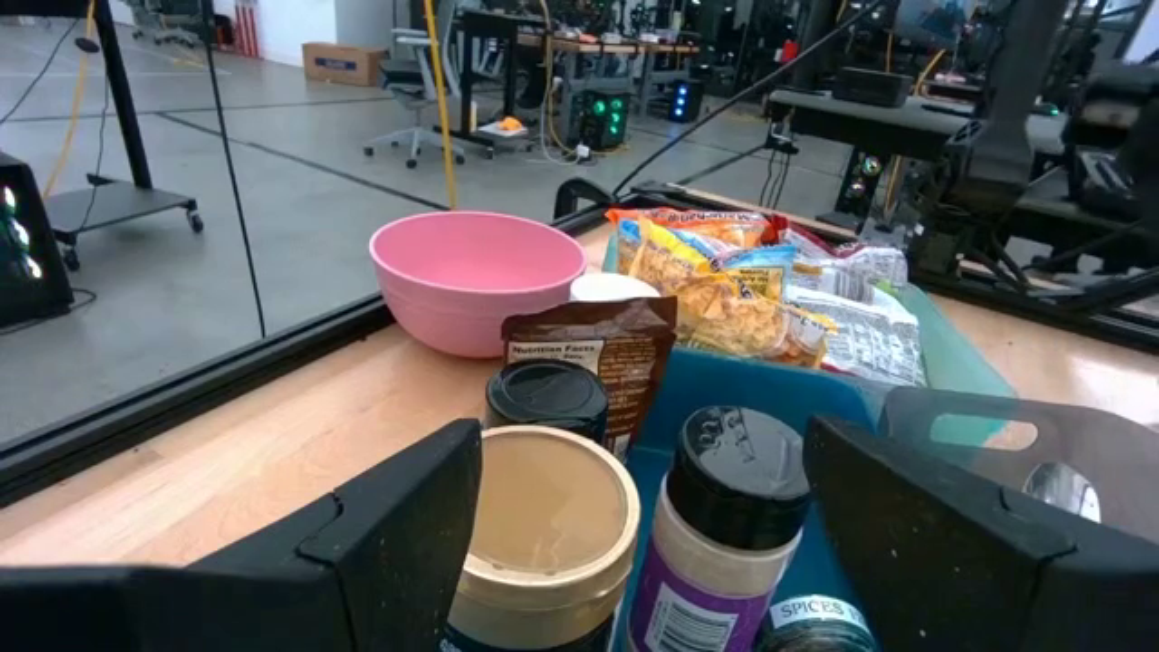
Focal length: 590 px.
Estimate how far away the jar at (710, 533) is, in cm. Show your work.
True span ≈ 4.3 cm
Edge pixels: (654, 520), (792, 553)
Span in the image = √((792 - 654)² + (553 - 520)²) = 142 px
Depth = focal length × true span / span in the image = 590 × 4.3 / 142 = 17.9 cm
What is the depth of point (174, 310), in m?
2.084
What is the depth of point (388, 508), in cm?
7.0
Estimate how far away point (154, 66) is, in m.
5.270
